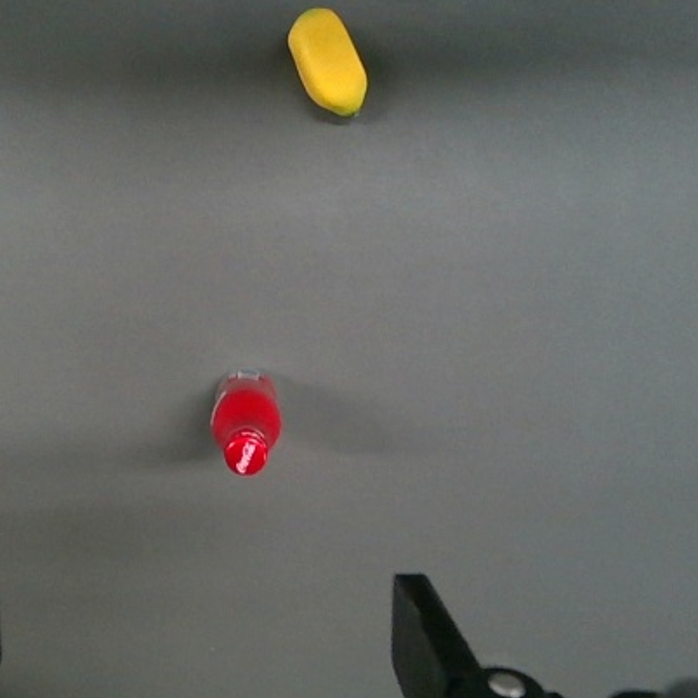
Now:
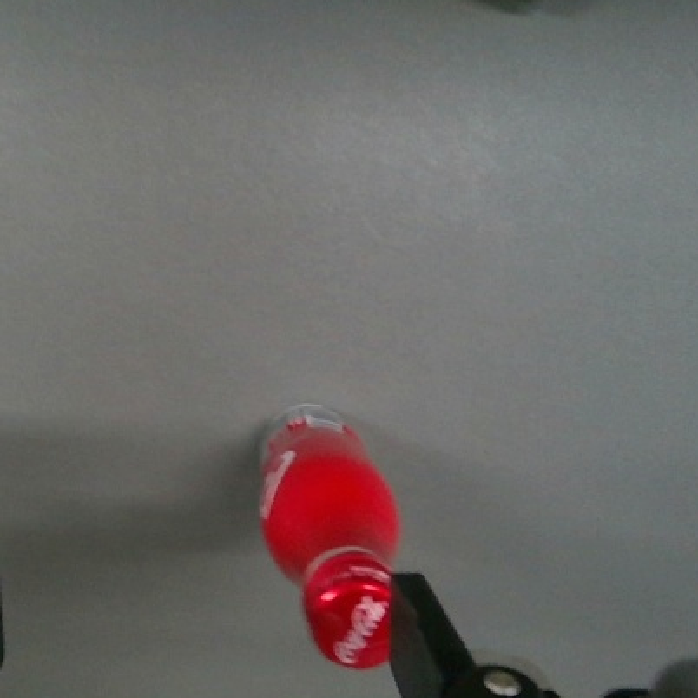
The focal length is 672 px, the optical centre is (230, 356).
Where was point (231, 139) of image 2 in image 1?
[180, 214]
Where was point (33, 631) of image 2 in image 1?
[91, 518]
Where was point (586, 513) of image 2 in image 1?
[415, 416]
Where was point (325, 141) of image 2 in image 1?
[236, 210]
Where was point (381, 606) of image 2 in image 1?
[255, 450]
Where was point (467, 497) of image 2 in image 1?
[343, 413]
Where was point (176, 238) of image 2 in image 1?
[153, 275]
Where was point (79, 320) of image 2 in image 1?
[100, 329]
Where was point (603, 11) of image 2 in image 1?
[392, 118]
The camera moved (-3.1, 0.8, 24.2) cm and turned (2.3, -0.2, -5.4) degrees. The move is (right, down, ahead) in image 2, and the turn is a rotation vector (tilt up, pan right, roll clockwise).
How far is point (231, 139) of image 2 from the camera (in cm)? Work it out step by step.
Same point in image 1: (180, 214)
Lens distortion: small
With the camera's turn undone = (180, 214) rotated by (-2.3, 0.2, 5.4) degrees = (195, 238)
Parallax in y = 238 - 139 = 99 px
Pixels from centre = 238 - 356 = -118 px
Depth = (focal length × move down - pixels from centre × move ahead) / parallax = (672 × 0.8 - (-118) × 24.2) / 99 = (537.6 - (-2855.6)) / 99 = 3393.2 / 99 = 34.3 cm
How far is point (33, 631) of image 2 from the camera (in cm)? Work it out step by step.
Same point in image 1: (91, 518)
Lens distortion: small
With the camera's turn undone = (91, 518) rotated by (-2.3, 0.2, 5.4) degrees = (76, 533)
Parallax in y = 533 - 631 = -98 px
Pixels from centre = 533 - 356 = 177 px
Depth = (focal length × move down - pixels from centre × move ahead) / parallax = (672 × 0.8 - 177 × 24.2) / (-98) = (537.6 - 4283.4) / (-98) = -3745.8 / (-98) = 38.2 cm
